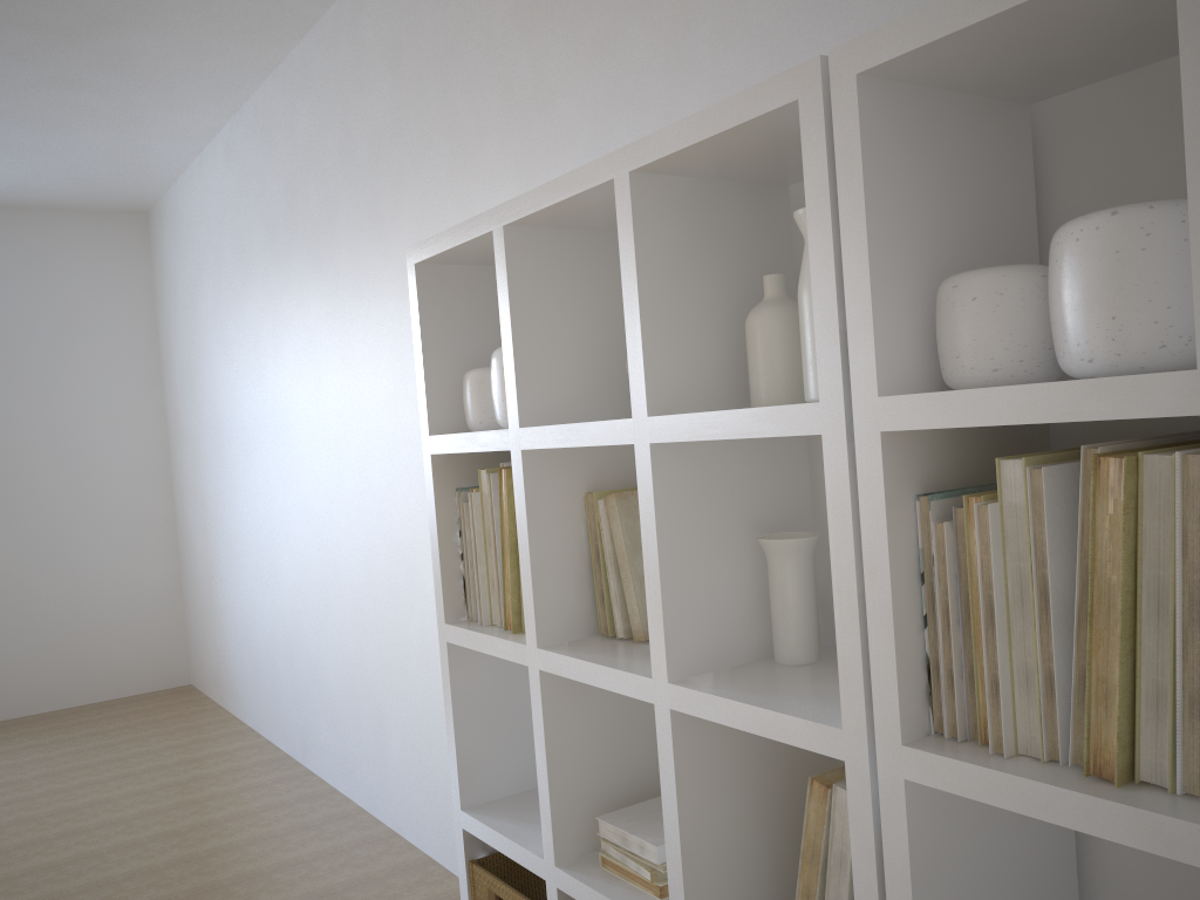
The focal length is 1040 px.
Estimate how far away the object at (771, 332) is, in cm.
159.5
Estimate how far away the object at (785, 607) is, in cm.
165.5
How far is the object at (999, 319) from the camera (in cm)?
120.6
